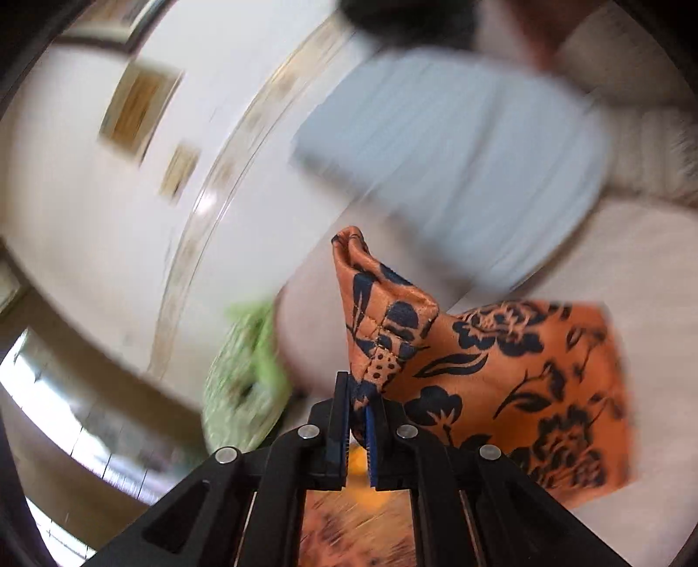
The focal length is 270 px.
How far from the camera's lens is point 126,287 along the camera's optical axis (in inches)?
33.72

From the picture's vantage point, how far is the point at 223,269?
2.694ft

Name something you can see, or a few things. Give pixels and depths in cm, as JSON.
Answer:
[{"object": "pale blue pillow", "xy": [459, 152], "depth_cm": 28.3}]

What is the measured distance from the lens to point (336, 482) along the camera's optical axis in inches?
2.44

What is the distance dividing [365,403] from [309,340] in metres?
0.507

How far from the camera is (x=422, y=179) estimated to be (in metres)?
0.310

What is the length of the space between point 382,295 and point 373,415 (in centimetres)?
4.1

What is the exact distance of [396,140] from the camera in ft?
1.088

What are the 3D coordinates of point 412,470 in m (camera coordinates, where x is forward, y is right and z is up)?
(0.062, 0.016, -0.045)

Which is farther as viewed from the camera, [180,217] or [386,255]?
[180,217]

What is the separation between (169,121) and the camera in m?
0.522

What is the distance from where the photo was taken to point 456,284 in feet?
1.497

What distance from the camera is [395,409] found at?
3.54 inches

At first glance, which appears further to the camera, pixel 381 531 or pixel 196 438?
pixel 196 438

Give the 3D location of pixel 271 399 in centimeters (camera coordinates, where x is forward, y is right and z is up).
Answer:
(58.4, -19.2, -21.8)

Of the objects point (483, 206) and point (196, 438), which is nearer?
point (483, 206)

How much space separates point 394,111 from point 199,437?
1.517 metres

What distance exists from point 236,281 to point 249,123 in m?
0.515
